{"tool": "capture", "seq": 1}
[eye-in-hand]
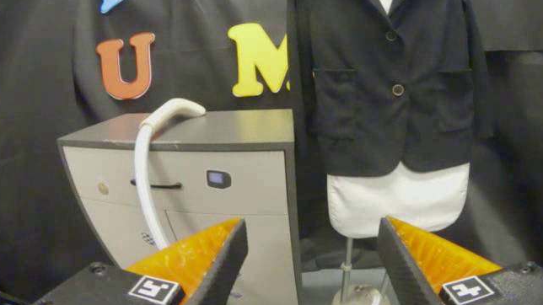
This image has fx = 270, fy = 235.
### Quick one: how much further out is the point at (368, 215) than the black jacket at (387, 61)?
7.1 centimeters.

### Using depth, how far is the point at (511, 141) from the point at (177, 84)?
121.5 centimeters.

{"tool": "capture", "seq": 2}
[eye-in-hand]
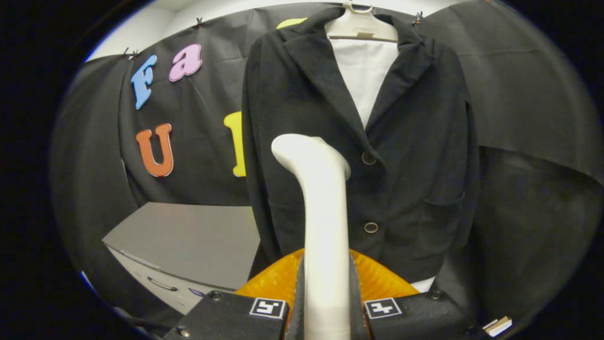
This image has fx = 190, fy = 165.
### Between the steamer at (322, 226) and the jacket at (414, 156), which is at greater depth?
The jacket.

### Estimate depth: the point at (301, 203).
29.7 centimeters.

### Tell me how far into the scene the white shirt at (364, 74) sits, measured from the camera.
24.3 centimeters.

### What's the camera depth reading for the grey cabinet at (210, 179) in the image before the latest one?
47.1 centimeters.

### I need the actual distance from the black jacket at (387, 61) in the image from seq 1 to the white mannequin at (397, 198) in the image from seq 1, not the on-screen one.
32.7 centimeters.

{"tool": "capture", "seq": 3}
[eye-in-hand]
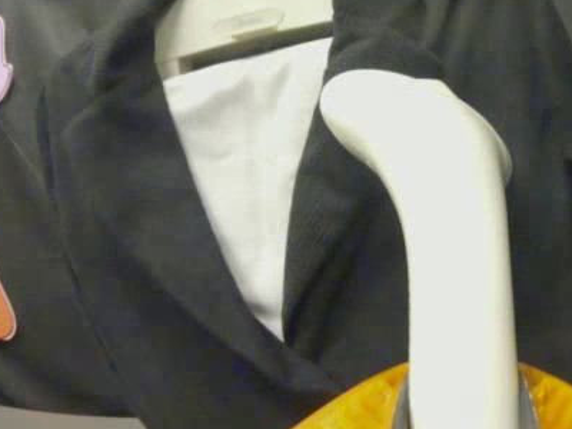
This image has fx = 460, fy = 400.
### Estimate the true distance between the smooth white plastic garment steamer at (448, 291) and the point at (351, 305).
13.0 centimeters.

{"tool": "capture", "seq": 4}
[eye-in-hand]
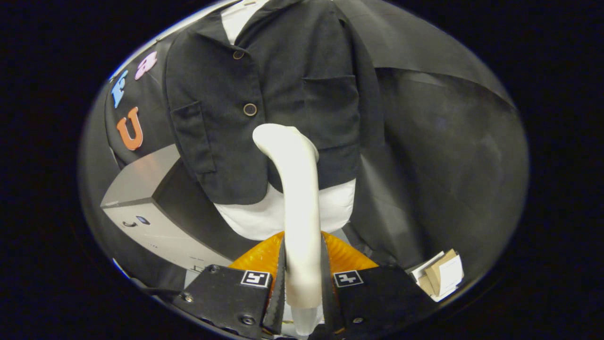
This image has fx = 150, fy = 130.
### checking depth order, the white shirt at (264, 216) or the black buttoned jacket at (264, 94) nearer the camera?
The black buttoned jacket.

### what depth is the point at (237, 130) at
21.4 centimeters.

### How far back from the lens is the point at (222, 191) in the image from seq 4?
27.1 centimeters.

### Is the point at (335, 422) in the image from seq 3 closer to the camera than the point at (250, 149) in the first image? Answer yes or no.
Yes.

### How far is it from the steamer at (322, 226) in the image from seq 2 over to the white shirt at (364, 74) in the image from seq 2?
25.9 centimeters.

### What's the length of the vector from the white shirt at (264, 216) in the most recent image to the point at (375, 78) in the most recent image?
38.0 centimeters.

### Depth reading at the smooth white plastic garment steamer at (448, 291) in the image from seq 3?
11.7 centimeters.

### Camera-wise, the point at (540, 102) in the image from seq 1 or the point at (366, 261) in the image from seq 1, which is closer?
The point at (540, 102) in the image from seq 1.

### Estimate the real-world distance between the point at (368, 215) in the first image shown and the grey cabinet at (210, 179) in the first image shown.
33.6 centimeters.

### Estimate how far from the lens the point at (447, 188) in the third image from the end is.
23.5 centimeters.

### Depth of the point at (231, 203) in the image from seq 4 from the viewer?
28.3 centimeters.

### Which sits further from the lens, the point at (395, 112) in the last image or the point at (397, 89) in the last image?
The point at (395, 112) in the last image.

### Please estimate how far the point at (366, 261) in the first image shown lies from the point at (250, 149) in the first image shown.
107.3 centimeters.

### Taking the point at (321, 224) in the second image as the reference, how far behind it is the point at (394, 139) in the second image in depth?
13.0 centimeters.

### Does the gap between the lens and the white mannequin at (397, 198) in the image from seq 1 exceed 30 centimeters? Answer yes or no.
Yes.

